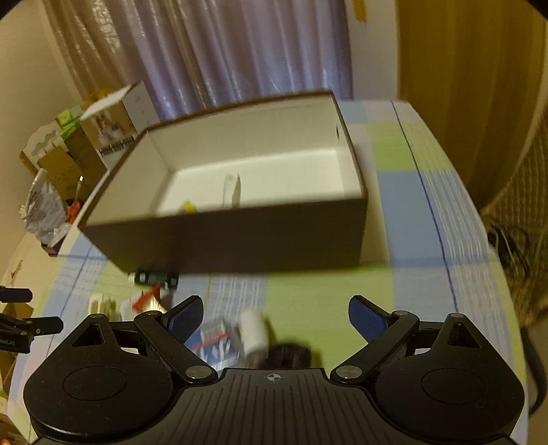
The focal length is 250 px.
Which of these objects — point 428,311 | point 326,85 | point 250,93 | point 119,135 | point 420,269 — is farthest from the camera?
point 250,93

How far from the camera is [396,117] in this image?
0.478m

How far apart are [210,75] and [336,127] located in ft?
4.132

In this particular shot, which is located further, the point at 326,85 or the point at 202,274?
the point at 326,85

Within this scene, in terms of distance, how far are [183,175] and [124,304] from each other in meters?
0.272

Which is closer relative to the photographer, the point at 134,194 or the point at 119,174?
the point at 119,174

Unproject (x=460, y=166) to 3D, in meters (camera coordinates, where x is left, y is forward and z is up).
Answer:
(-0.593, 0.636, 0.223)

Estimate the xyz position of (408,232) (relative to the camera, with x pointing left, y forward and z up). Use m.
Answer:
(-0.176, 0.303, 0.005)

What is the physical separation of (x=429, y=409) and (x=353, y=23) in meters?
1.245

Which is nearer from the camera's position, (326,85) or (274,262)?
(274,262)

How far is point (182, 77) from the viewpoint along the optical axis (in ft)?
4.002

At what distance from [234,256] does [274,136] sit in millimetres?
243

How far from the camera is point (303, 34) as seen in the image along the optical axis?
1.026m

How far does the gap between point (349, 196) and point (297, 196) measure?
7.15 inches

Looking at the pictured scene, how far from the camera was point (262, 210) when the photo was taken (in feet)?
0.710

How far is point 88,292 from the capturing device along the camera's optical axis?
1.120 feet

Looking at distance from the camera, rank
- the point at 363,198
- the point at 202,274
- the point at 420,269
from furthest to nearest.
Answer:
1. the point at 202,274
2. the point at 420,269
3. the point at 363,198

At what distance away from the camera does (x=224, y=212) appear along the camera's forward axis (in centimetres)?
22.0

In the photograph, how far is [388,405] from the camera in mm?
43

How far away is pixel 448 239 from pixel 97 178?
55.34 inches

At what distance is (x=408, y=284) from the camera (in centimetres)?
26.2

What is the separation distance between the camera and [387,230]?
312 millimetres

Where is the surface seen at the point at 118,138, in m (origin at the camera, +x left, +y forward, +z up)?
(0.351, 0.469, 0.221)
